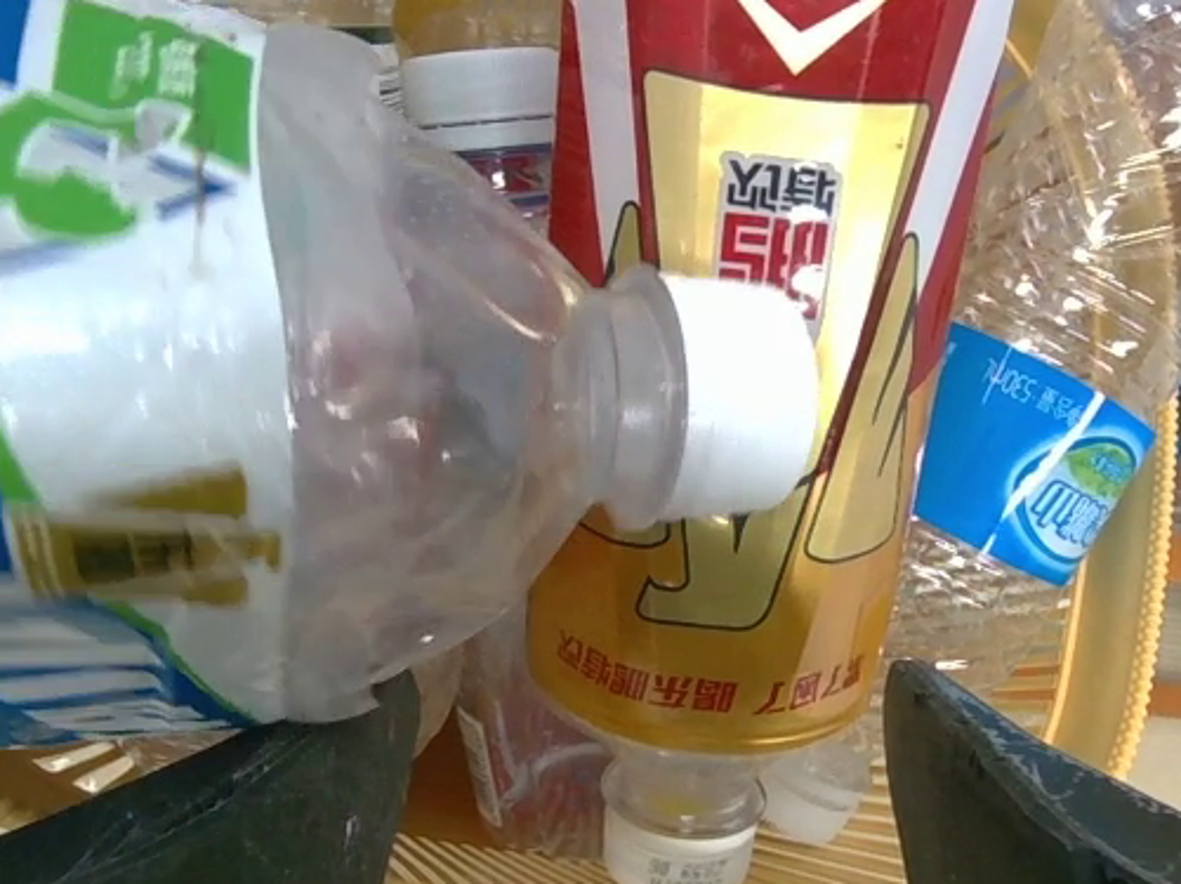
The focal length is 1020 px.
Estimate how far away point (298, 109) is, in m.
0.087
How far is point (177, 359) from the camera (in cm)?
7.7
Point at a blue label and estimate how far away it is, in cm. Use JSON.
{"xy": [1040, 444], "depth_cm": 20.1}
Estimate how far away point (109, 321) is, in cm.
7.6
